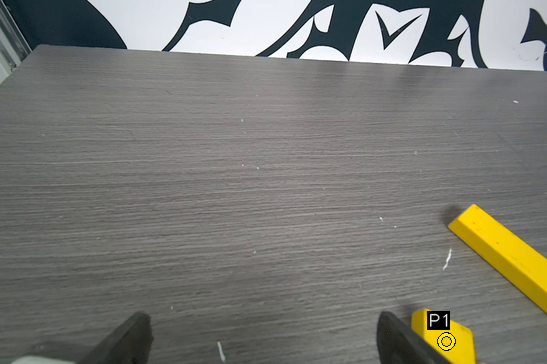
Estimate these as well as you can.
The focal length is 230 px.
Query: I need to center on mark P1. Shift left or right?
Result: right
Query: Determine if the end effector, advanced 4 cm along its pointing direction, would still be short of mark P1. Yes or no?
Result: no
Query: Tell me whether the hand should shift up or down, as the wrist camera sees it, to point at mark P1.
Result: down
